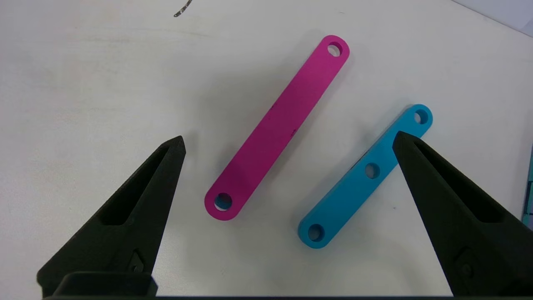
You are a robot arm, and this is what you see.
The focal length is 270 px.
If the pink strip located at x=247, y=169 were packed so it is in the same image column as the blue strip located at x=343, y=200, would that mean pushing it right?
Yes
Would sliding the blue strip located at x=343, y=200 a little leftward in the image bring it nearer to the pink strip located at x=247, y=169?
Yes
